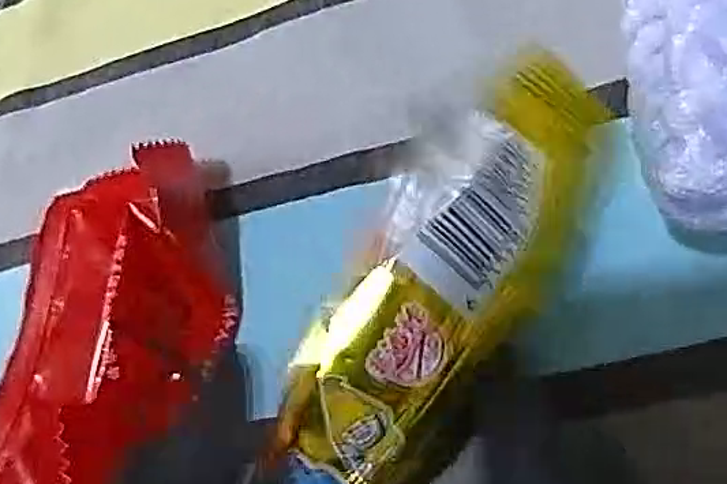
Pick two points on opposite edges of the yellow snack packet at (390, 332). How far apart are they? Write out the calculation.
Actual size ≈ 2.1 cm
Edge pixels: (334, 300), (465, 376)
Apparent size = √((465 − 334)² + (376 − 300)²) = 151 px
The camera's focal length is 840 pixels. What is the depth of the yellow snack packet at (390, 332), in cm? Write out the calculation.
Distance from the camera = focal length × actual size ÷ apparent size = 840 × 2.1 ÷ 151 = 11.7 cm
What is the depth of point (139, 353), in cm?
14.3
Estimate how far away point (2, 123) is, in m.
0.228
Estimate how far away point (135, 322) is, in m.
0.145
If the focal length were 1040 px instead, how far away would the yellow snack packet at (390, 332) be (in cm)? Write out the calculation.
Distance from the camera = focal length × actual size ÷ apparent size = 1040 × 2.1 ÷ 151 = 14.5 cm
